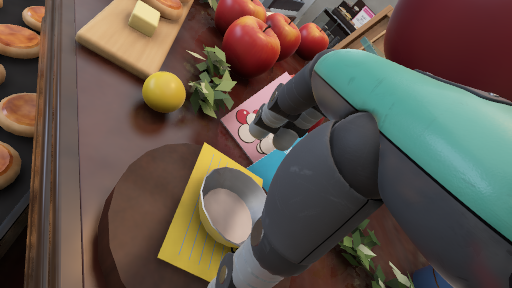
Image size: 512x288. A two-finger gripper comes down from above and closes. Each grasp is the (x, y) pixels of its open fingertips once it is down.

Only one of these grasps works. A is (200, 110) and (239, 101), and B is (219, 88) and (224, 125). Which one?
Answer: B

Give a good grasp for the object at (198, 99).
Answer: [[191, 80], [223, 123]]

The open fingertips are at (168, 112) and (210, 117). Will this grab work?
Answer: No

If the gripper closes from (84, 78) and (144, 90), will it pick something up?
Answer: No

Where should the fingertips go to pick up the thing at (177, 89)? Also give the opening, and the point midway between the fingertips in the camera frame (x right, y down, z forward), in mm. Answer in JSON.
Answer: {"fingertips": [[129, 108], [191, 110]], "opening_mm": 74, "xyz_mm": [-97, -36, 302]}

